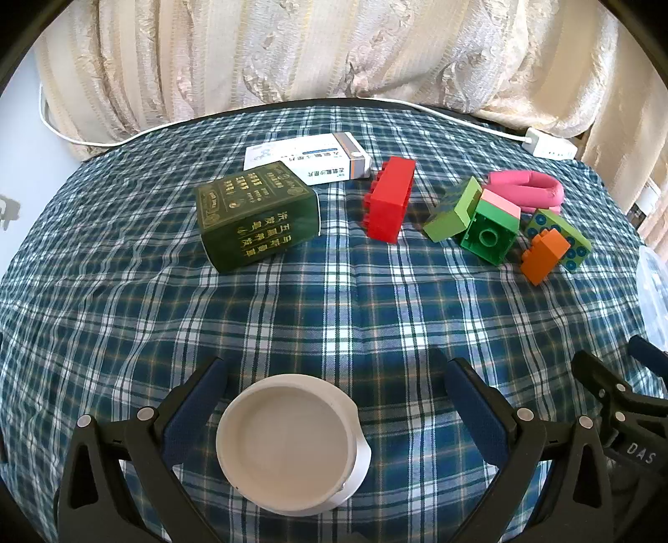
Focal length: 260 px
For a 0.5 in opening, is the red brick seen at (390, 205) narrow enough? No.
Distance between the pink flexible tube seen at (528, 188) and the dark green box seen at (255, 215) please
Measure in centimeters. About 18.9 cm.
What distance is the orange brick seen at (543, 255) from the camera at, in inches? About 5.0 in.
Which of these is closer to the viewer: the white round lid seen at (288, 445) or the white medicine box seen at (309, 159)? The white round lid.
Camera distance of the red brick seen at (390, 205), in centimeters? About 13.8 cm.
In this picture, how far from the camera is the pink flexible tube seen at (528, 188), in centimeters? About 14.1 cm.
